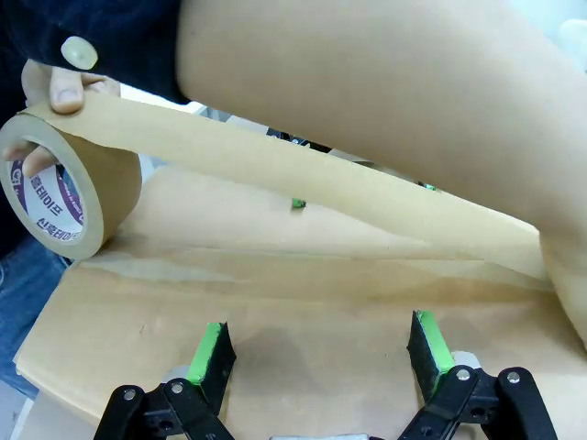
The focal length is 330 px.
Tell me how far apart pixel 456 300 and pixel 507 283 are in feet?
0.114

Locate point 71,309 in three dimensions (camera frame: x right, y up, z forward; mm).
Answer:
(-144, -46, 172)

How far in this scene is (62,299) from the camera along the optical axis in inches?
6.98

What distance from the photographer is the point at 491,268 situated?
0.555 feet

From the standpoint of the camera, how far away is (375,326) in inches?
5.94

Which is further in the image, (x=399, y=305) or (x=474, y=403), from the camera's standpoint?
(x=399, y=305)

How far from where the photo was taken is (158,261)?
19.9 centimetres

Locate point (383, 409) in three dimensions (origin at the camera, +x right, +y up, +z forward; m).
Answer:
(0.033, -0.068, 0.116)

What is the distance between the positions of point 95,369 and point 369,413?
0.134 meters

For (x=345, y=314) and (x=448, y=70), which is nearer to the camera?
(x=448, y=70)

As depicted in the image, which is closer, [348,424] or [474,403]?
[474,403]

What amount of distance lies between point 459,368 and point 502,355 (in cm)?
5.4

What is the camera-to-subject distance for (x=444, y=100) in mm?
77

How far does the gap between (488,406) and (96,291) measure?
213 millimetres

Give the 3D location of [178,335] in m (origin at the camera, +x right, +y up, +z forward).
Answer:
(-0.062, -0.050, 0.155)

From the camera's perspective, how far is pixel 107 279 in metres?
0.189

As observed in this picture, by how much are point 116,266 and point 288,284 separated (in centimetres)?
11.9

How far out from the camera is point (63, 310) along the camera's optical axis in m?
0.171

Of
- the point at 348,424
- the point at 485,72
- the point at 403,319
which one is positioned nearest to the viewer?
the point at 485,72

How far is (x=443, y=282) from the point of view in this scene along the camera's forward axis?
167 millimetres

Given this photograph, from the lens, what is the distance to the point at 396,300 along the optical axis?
0.162 metres

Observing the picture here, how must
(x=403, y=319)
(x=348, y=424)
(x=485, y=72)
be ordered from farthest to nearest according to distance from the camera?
1. (x=403, y=319)
2. (x=348, y=424)
3. (x=485, y=72)

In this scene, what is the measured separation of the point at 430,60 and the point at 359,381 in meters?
0.119
